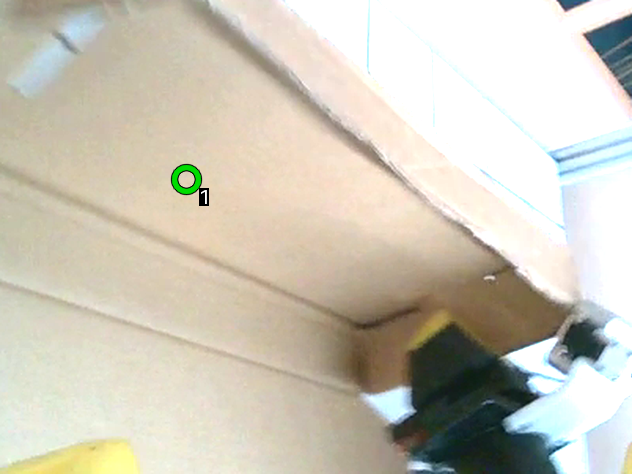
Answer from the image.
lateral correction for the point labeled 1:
Left.
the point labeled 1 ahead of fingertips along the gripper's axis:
188 millimeters.
